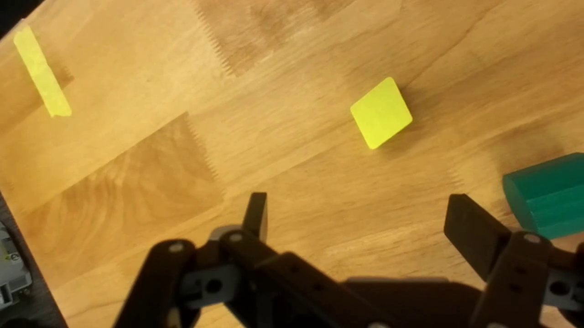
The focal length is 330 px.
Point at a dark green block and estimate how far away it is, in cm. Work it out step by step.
Position in the image: (550, 196)
Opposite edges: (541, 163), (560, 237)
Size in pixels = √((560 − 541)² + (237 − 163)²) = 76 px
Real size ≈ 4.0 cm
Distance from the camera = focal length × real size / size in pixels = 330 × 4.0 / 76 = 17.4 cm
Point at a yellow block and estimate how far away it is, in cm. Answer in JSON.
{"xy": [381, 113], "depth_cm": 19.0}
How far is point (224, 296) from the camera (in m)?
0.12
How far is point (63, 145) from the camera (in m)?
0.31
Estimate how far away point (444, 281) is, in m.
0.10
